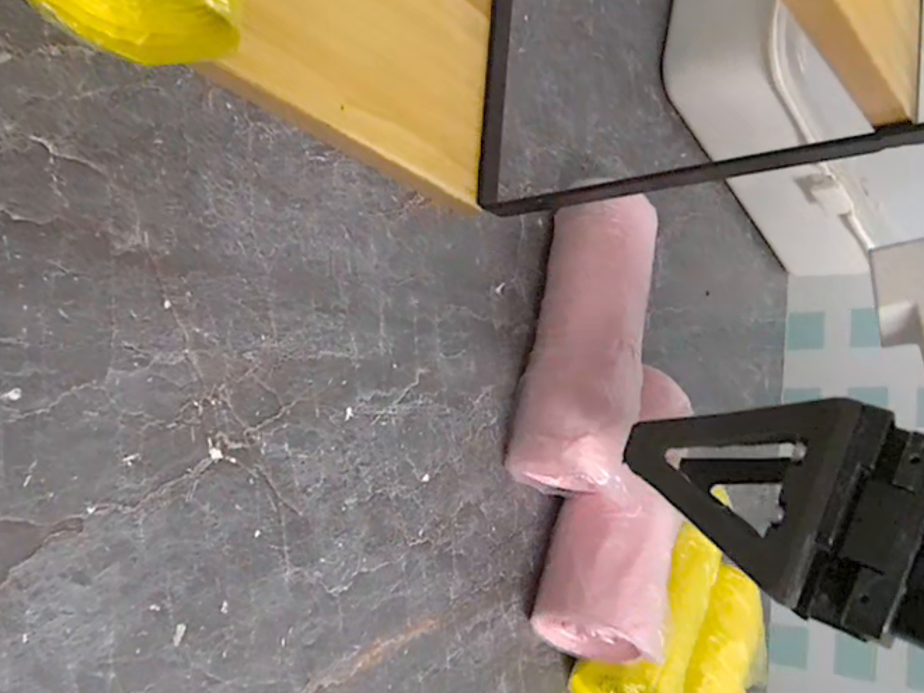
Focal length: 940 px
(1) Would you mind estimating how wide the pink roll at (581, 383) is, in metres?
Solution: 0.047 metres
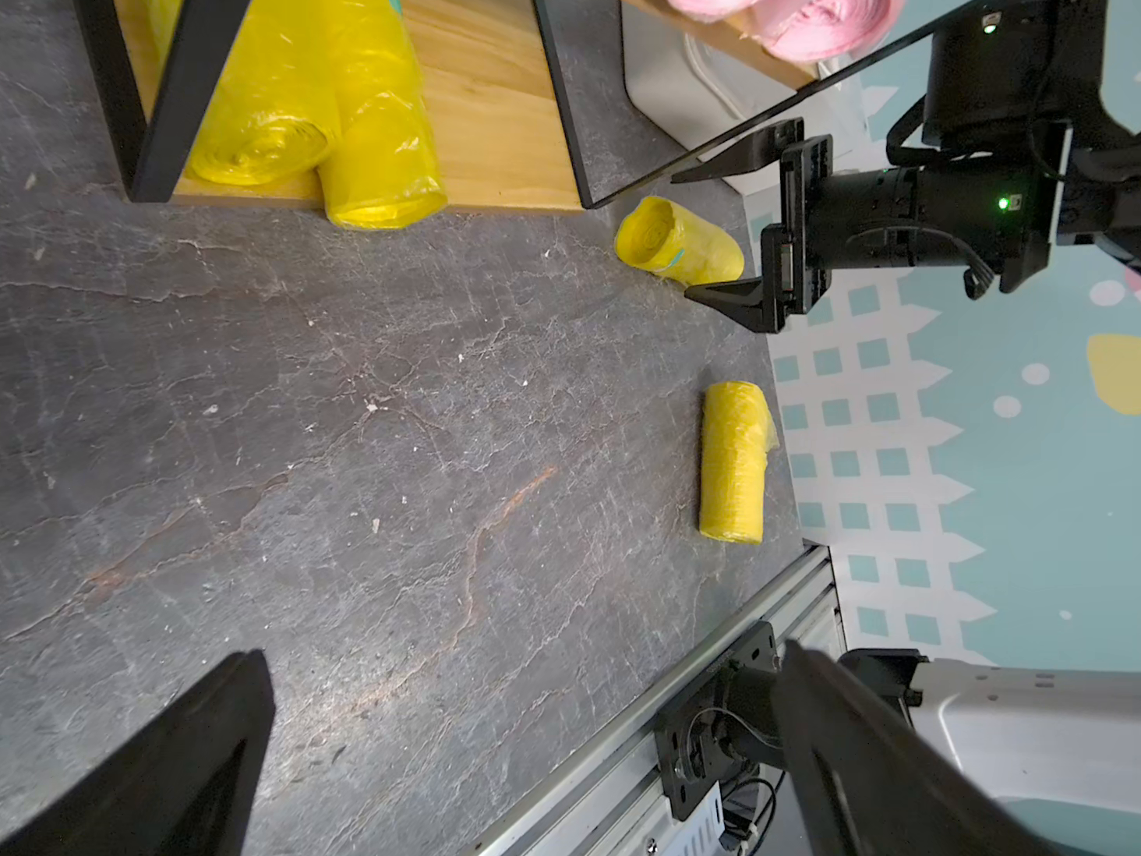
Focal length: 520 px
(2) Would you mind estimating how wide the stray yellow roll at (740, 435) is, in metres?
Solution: 0.052 metres
